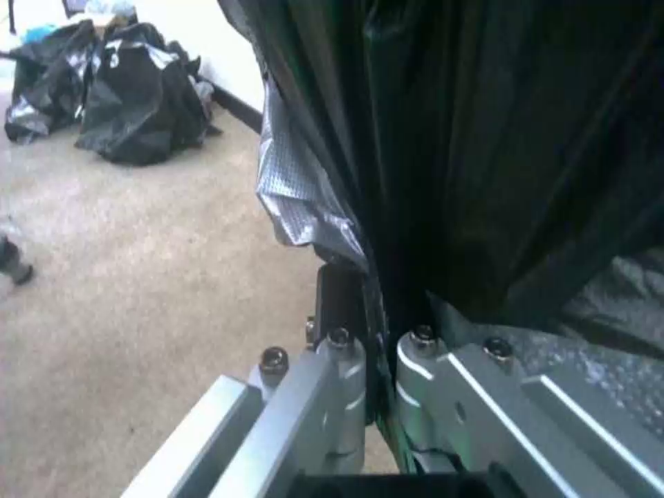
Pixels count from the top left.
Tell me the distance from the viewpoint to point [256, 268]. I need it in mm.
626 mm.
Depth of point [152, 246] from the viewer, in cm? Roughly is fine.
65 cm.
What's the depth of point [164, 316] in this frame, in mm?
537 mm.
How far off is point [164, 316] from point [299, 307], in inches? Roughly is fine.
8 in.
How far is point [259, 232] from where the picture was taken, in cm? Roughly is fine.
70 cm.
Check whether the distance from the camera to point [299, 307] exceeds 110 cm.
No.
